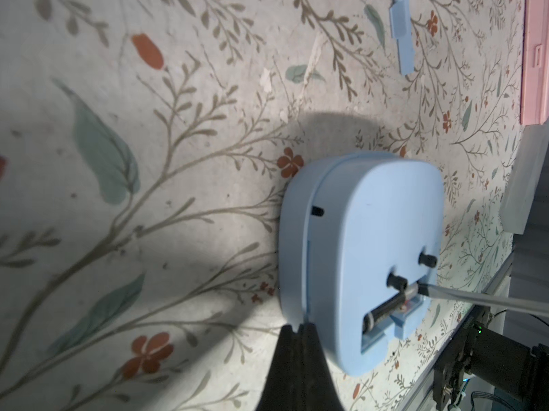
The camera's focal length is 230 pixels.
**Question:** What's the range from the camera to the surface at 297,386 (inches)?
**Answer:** 2.5in.

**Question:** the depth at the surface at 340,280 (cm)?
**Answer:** 8.1cm.

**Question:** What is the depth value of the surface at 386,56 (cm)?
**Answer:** 13.4cm.

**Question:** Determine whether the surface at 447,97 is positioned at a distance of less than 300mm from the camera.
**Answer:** Yes.

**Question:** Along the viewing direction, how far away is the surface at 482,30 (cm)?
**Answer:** 21.0cm.

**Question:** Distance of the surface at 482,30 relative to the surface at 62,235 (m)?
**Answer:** 0.344m.

